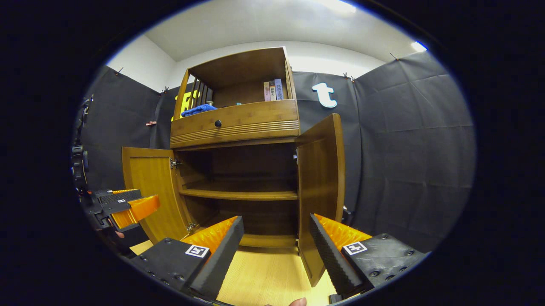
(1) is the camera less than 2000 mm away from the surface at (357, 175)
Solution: Yes.
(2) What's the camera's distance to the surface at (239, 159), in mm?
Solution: 854
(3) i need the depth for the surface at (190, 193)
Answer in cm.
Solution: 50.7
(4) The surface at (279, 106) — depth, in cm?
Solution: 45.7
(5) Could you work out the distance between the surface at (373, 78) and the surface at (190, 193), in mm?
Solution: 1647
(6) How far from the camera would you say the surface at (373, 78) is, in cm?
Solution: 80.1
